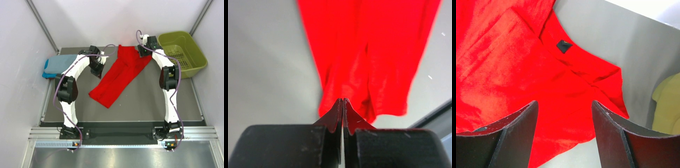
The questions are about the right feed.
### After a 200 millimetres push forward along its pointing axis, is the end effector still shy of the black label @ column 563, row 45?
no

